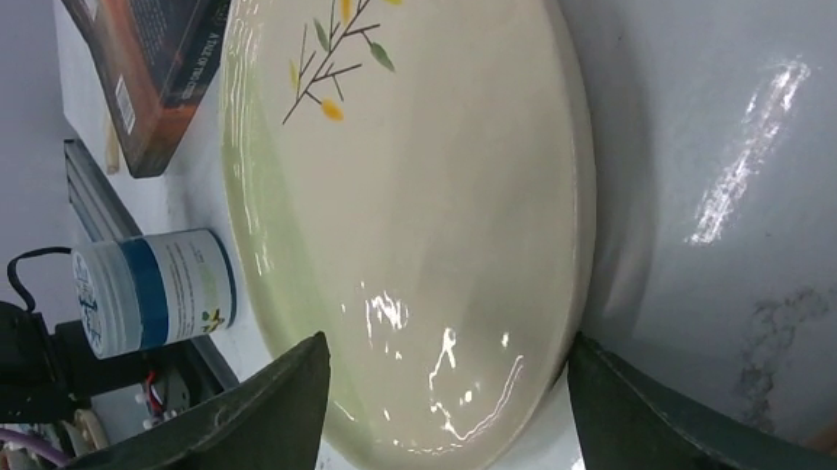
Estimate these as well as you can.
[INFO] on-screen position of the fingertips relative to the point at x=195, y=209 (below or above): Below
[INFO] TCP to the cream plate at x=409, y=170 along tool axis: 0.061 m
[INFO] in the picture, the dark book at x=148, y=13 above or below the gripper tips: Above
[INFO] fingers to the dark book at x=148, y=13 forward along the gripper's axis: 0.216 m
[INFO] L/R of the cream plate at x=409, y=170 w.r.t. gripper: Left
